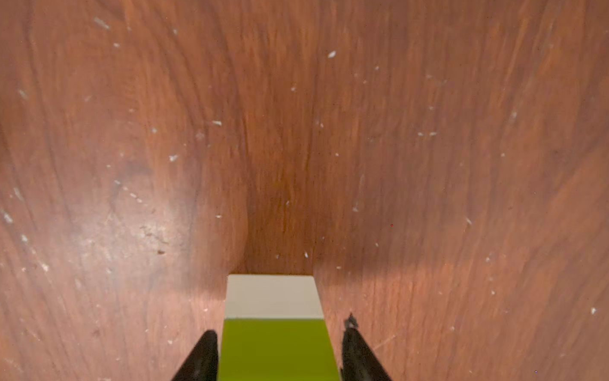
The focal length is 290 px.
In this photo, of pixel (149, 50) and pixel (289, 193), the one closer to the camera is pixel (149, 50).
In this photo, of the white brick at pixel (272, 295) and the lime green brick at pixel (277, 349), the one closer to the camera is the lime green brick.
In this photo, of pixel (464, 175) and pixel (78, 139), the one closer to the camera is pixel (78, 139).
